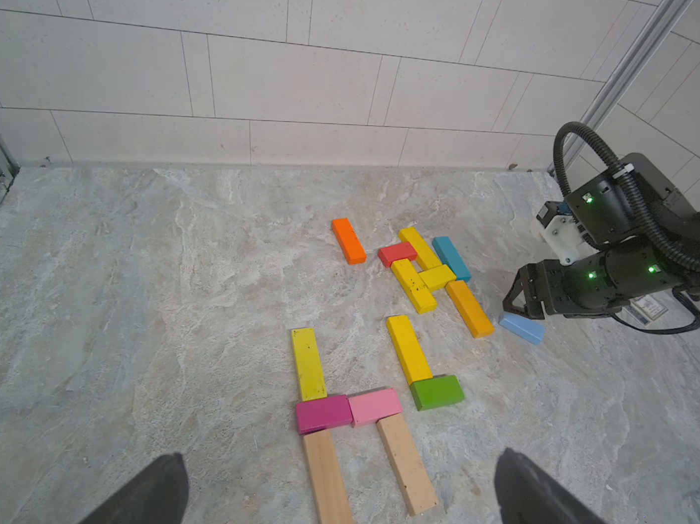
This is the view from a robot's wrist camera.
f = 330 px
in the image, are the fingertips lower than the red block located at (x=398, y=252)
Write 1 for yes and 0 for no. 1
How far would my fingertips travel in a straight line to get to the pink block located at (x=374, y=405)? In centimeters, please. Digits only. 29.2
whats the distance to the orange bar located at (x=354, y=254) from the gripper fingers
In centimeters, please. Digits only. 42.0
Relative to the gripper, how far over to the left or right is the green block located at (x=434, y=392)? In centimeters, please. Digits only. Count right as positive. 10.8
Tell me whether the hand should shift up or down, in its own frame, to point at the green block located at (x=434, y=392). down
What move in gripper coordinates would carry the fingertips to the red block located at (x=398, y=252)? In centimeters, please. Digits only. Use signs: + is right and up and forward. 8.7, -11.9, 42.3
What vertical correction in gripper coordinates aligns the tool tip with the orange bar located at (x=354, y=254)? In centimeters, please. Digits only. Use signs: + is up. -11.4
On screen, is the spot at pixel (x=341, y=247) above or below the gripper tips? above
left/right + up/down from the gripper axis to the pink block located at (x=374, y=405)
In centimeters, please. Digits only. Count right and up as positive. 3.5, -20.1
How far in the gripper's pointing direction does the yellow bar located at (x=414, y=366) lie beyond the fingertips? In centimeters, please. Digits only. 25.8
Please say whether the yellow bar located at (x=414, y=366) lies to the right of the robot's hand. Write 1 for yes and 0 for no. 1
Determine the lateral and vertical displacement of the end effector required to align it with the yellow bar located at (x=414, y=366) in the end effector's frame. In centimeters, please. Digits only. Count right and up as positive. 8.8, -19.2
